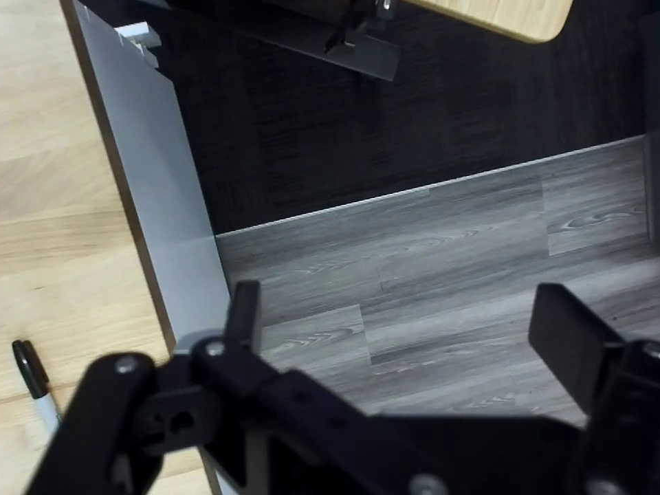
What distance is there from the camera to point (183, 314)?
52.5 cm

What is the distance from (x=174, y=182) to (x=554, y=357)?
0.74 meters

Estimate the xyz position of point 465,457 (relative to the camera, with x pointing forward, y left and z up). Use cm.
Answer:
(8.7, -2.3, -3.6)

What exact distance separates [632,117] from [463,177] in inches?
19.20

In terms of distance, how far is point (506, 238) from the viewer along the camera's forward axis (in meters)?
1.43

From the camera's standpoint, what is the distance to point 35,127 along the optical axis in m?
0.37

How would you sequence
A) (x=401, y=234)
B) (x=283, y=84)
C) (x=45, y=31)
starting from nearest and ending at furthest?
(x=45, y=31) < (x=283, y=84) < (x=401, y=234)

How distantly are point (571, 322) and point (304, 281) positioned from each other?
123.5 cm

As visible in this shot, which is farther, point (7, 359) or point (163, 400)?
point (7, 359)

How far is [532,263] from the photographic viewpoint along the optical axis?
1.46m

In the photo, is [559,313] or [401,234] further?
[401,234]

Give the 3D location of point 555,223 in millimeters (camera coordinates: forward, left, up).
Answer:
(1446, -629, 68)

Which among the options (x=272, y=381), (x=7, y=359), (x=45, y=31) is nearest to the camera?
(x=272, y=381)

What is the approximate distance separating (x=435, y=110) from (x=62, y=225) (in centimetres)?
110.1

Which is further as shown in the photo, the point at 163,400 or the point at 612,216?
the point at 612,216

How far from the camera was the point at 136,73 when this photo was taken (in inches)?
26.49

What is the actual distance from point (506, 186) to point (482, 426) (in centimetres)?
139.3

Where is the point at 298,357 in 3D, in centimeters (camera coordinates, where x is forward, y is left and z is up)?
(141.4, 8.9, -30.9)

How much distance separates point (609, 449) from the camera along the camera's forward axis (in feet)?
0.26

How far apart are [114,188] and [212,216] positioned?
910 millimetres

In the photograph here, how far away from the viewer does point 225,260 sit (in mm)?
1319

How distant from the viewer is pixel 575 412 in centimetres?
159.8

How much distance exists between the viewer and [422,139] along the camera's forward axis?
1.33 metres
